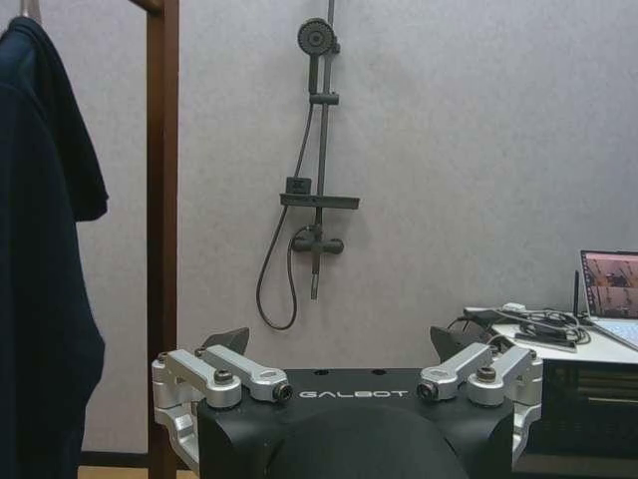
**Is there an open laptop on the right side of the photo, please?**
Yes, there is.

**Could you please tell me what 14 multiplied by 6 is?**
14 multiplied by 6 is 84.

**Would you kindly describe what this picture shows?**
A black and silver robot gripper faces a pale wall with a dark shower set mounted on it, with dark clothing hanging by a brown post on the left and an open laptop and cables on a white surface on the right.

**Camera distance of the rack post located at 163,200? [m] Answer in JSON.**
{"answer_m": 0.66}

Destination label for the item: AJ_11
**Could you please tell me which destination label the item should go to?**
AJ_11

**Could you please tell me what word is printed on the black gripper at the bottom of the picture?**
The word printed on the black gripper is GALBOT.

